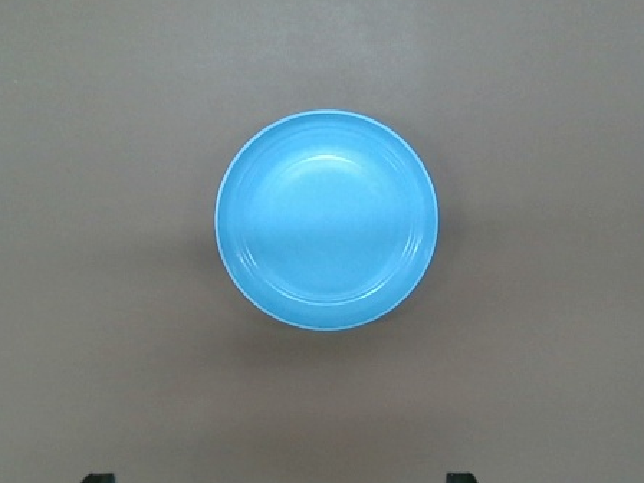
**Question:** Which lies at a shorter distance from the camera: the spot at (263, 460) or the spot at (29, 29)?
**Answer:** the spot at (29, 29)

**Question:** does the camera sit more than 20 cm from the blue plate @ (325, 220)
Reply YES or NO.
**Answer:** YES

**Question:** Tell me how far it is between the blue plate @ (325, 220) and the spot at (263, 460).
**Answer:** about 25.8 cm

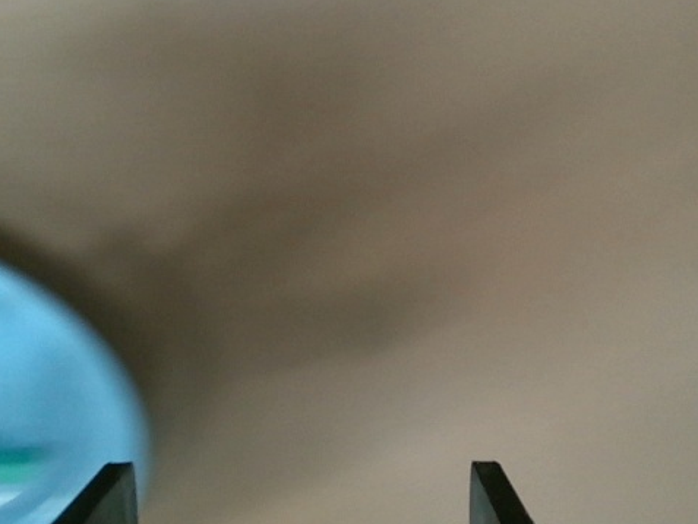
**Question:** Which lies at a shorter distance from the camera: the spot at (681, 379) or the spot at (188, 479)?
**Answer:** the spot at (188, 479)

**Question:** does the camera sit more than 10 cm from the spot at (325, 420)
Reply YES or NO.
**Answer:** YES

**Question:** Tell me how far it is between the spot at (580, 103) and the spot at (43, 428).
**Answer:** about 25.4 cm

